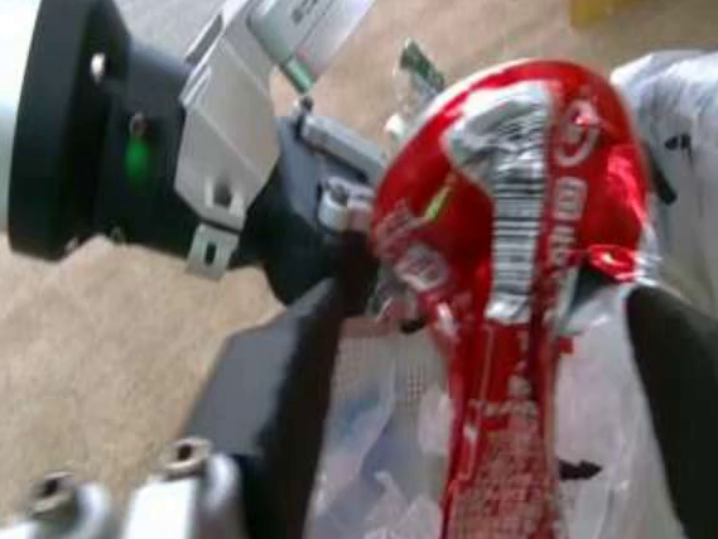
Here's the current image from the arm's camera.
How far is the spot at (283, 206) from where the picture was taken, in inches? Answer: 7 in.
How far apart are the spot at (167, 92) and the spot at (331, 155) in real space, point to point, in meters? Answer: 0.07 m.
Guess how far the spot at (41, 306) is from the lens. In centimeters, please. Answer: 96 cm.
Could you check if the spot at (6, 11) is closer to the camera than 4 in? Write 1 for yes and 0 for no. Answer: 0
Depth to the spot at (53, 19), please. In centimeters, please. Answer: 16 cm.
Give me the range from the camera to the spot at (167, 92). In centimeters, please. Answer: 17 cm.
